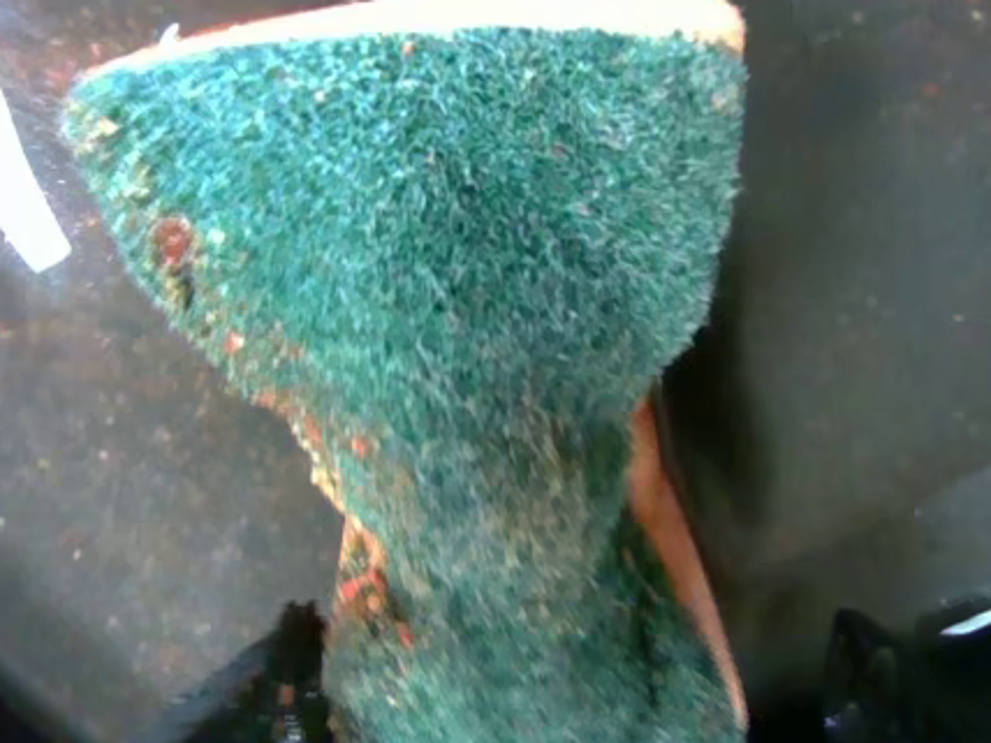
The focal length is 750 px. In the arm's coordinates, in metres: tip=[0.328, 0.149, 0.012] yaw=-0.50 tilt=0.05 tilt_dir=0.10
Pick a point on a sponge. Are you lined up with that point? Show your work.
Sponge: pixel (413, 177)
Going straight down, the gripper lands at: (575, 652)
Offset right in the image ~ -0.015 m
Offset up in the image ~ 0.059 m
Image right, in the arm's axes = (cos(yaw), sin(yaw)) = (cos(-0.50), sin(-0.50)) = (0.878, -0.479)
Image up, in the arm's axes = (-sin(yaw), cos(yaw)) = (0.479, 0.878)
Move = offset right * image right + offset up * image up = -0.015 * (0.878, -0.479) + 0.059 * (0.479, 0.878) = (0.015, 0.059) m
New position = tip + move = (0.328, 0.149) + (0.015, 0.059) = (0.343, 0.208) m
Distance to move = sqrt(0.015**2 + 0.059**2) = 0.061 m
Lined up (within 0.02 m)? 0.061 >= 0.02, so no
